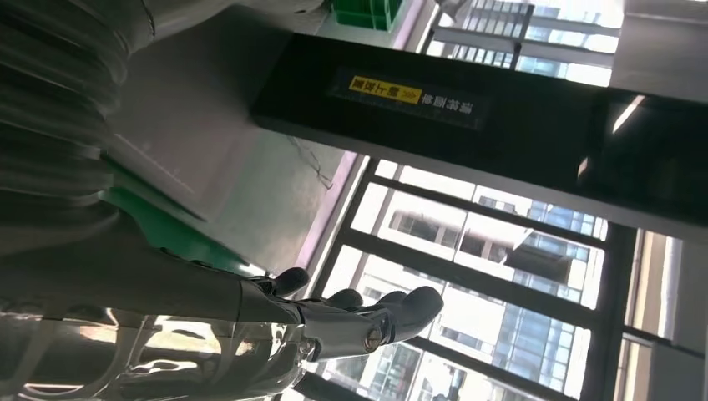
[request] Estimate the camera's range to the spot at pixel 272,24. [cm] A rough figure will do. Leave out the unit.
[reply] 42
